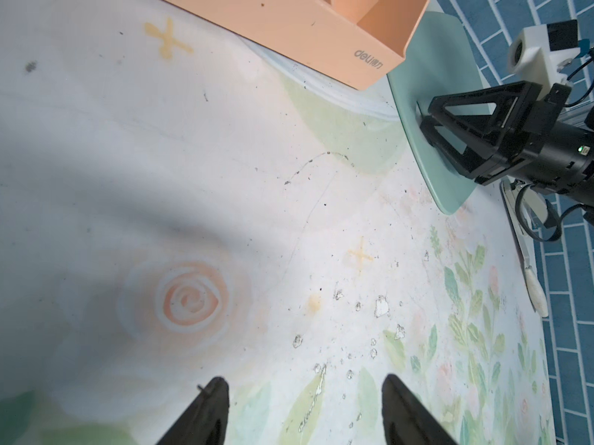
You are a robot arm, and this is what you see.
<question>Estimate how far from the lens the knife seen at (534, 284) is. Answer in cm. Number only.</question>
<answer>49.0</answer>
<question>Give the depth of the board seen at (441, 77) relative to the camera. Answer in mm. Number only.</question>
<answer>362</answer>
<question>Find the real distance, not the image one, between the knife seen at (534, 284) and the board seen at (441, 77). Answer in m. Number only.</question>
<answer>0.441</answer>
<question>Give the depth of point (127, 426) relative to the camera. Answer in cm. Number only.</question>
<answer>10.5</answer>
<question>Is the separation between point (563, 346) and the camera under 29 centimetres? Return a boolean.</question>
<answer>false</answer>
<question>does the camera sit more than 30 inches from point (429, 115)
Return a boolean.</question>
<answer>false</answer>
